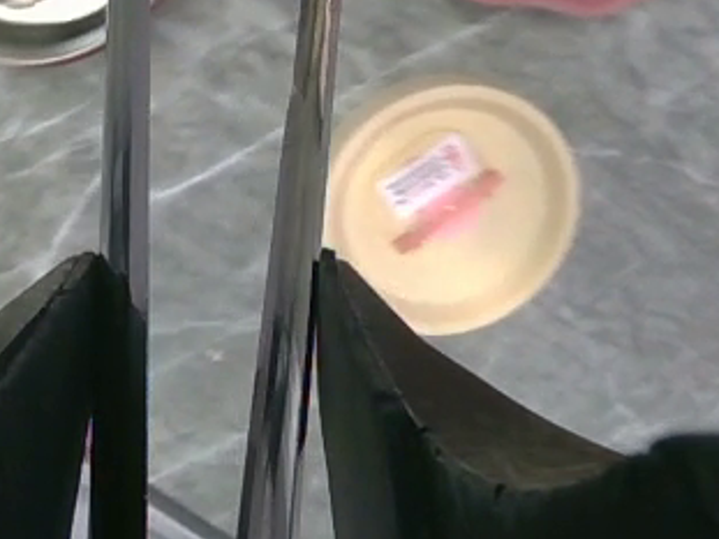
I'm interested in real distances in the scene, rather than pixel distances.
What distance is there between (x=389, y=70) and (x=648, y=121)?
124 mm

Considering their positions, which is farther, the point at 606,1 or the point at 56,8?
the point at 606,1

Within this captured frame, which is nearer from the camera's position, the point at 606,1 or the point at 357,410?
the point at 357,410

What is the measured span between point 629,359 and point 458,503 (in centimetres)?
44.4

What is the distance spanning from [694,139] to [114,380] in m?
0.363

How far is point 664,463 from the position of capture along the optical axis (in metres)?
0.037

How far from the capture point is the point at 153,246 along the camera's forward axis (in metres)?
0.398

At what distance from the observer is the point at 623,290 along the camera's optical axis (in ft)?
1.513

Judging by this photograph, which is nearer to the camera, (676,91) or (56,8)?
(56,8)

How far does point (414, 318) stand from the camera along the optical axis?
420 millimetres

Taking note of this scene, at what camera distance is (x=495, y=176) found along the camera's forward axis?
39.9 centimetres

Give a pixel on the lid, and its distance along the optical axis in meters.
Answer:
[498,250], 0.421 meters

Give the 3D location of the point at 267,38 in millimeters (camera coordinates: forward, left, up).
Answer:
(372, 38, 96)

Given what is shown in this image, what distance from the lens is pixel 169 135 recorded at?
0.379 m

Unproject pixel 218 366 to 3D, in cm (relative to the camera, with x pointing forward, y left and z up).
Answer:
(43.0, 6.7, -4.5)

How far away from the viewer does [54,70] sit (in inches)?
14.05

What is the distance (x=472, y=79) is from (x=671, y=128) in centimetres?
9.9

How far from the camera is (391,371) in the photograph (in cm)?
9.9
